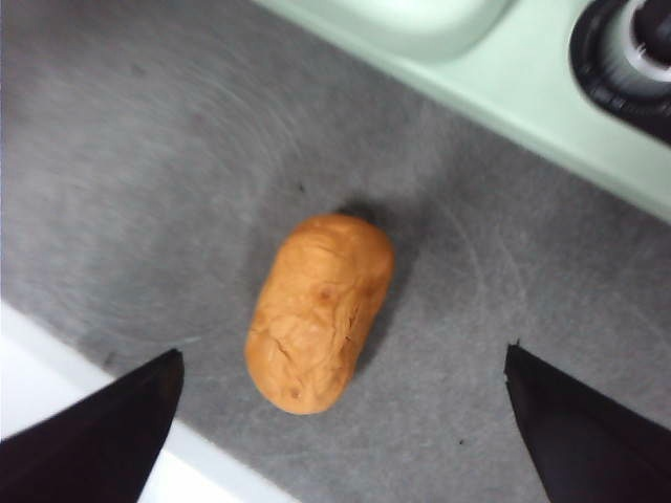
[INFO] estimated 3D distance, point (362,266) to point (602,371): 12.4 centimetres.
[INFO] point (495,45)/point (641,233) closer to camera: Point (495,45).
[INFO] distance point (641,233) to point (495,45): 11.3 centimetres.
[INFO] point (355,72) depth value: 23.4 centimetres.
[INFO] point (362,266) vs point (83,235) nearer camera: Point (362,266).
[INFO] lens-to-point (602,371) distance: 21.9 centimetres.
